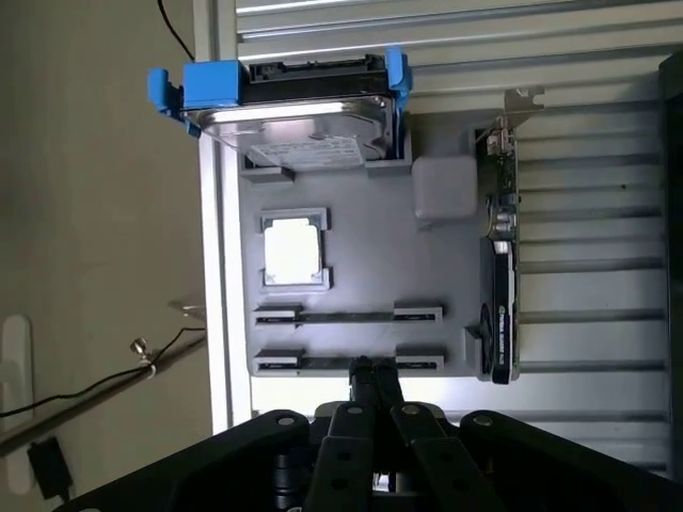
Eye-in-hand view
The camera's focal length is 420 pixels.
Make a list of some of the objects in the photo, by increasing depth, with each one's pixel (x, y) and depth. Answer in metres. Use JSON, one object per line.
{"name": "silver CPU chip", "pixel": [346, 132], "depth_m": 0.222}
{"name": "metal rod", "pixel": [171, 360], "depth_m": 0.592}
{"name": "black power adapter", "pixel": [53, 478], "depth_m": 1.299}

